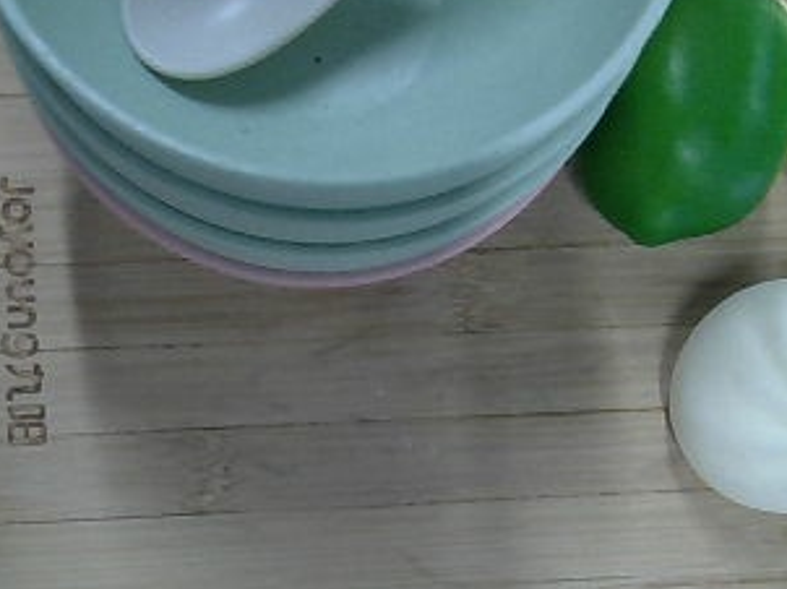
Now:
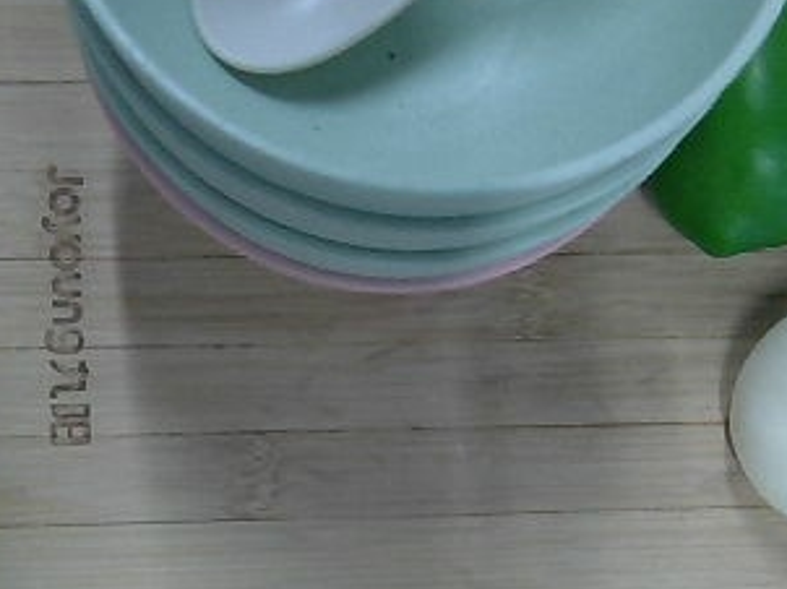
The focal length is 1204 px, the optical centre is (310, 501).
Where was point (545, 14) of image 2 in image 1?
[464, 15]
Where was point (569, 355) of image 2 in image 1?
[511, 347]
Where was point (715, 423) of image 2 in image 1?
[655, 409]
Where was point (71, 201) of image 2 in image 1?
[23, 210]
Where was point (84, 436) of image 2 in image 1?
[41, 436]
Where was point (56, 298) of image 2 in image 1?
[10, 303]
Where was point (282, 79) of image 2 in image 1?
[210, 85]
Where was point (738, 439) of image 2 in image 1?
[677, 423]
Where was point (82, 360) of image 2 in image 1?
[36, 363]
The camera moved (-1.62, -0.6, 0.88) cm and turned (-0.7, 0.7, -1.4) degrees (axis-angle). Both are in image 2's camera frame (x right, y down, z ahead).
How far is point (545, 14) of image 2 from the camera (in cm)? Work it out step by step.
In image 1: (464, 15)
Lens distortion: small
Corrected for the turn = (464, 15) rotated by (0.7, -0.7, 1.4) degrees = (462, 2)
Parallax in x = 462 − 545 = -83 px
Pixels from centre = 462 − 310 = 152 px
Depth = (focal length × move right − pixels from centre × move ahead) / parallax = (1204 × (-1.62) − 152 × 0.88) / (-83) = (-1950.48 − 133.76) / (-83) = -2084.24 / (-83) = 25.1 cm
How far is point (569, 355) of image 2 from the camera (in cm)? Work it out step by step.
In image 1: (511, 347)
Lens distortion: small
Corrected for the turn = (511, 347) rotated by (0.7, -0.7, 1.4) degrees = (500, 337)
Parallax in x = 500 − 569 = -69 px
Pixels from centre = 500 − 310 = 190 px
Depth = (focal length × move right − pixels from centre × move ahead) / parallax = (1204 × (-1.62) − 190 × 0.88) / (-69) = (-1950.48 − 167.2) / (-69) = -2117.68 / (-69) = 30.7 cm
